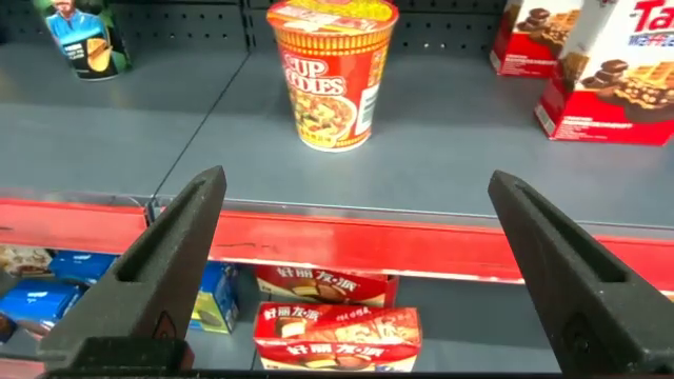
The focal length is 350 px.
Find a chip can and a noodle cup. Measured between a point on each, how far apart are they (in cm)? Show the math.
Chip can: at (85, 38), depth ~ 39.0 cm
Noodle cup: at (332, 73), depth ~ 24.9 cm
Difference in the image plane ~ 29.5 cm
Depth difference = 39.0 - 24.9 = 14.1 cm
Distance = sqrt(difference in the image plane**2 + depth difference**2) = sqrt(29.5**2 + 14.1**2) = 32.7 cm
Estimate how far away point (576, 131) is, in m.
0.30
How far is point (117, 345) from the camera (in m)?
0.06
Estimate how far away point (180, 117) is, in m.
0.35
